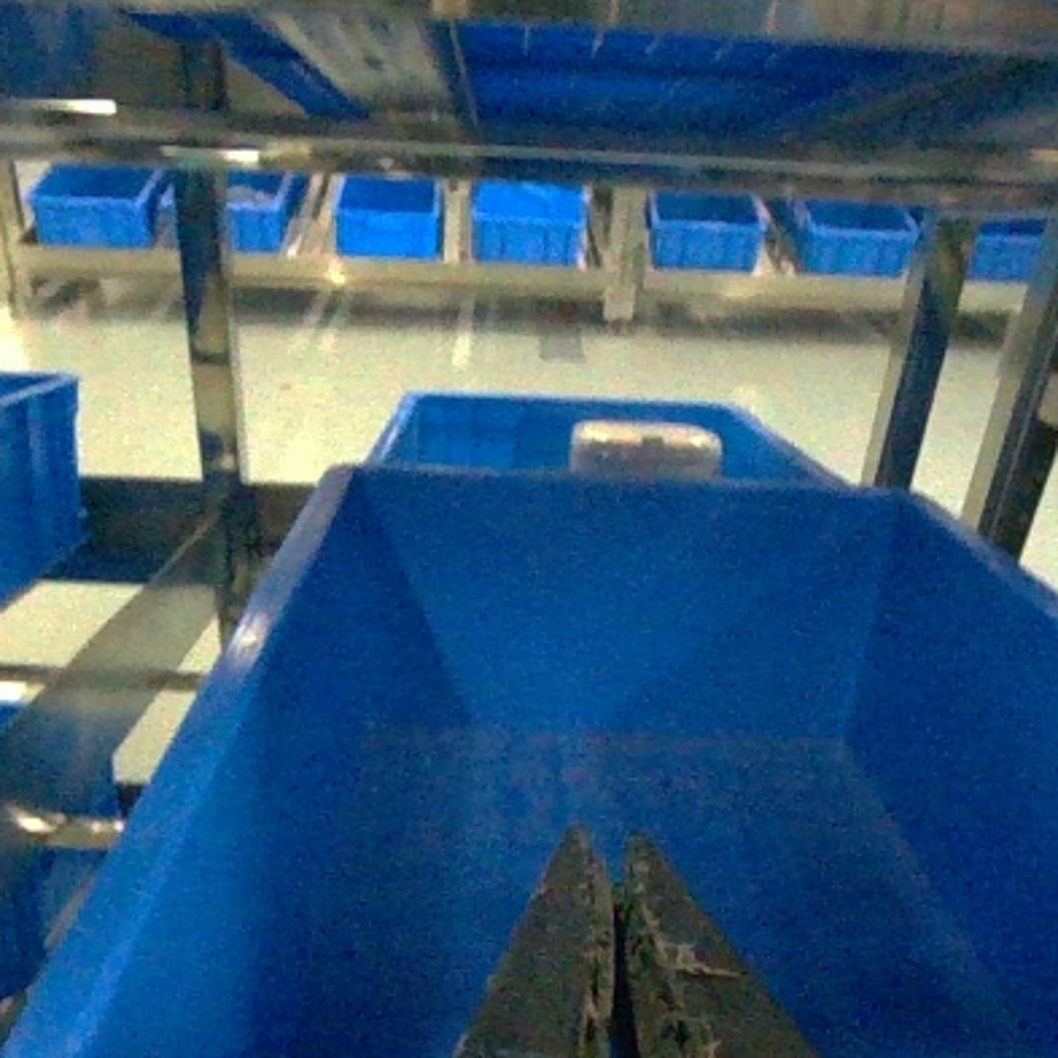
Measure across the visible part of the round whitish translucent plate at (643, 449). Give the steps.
Physical span ≈ 13.2 cm
Endpoints: (571, 447), (722, 453)
Span in the image = √((722 - 571)² + (453 - 447)²) = 151 px
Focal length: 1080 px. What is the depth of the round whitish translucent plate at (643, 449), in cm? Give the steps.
Depth = focal length · physical span / span in the image = 1080 · 13.2 / 151 = 94.4 cm
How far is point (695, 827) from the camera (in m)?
0.613
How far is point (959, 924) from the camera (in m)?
0.529
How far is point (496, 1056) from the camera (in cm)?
7.0
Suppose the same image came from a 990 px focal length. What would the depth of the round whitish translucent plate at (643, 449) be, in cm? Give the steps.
Depth = focal length · physical span / span in the image = 990 · 13.2 / 151 = 86.5 cm
